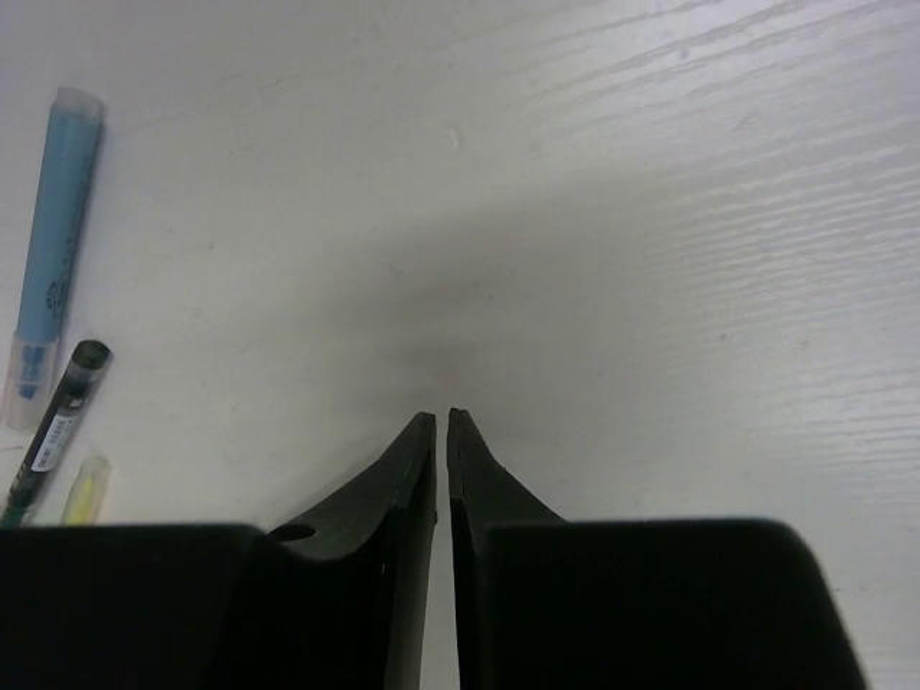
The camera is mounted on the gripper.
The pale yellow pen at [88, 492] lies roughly one hundred forty-five millimetres from the fingertips.
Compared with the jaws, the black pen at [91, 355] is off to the left.
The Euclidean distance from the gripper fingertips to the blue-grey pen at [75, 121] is one hundred thirty-one millimetres.
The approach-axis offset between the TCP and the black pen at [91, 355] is thirty-five millimetres.
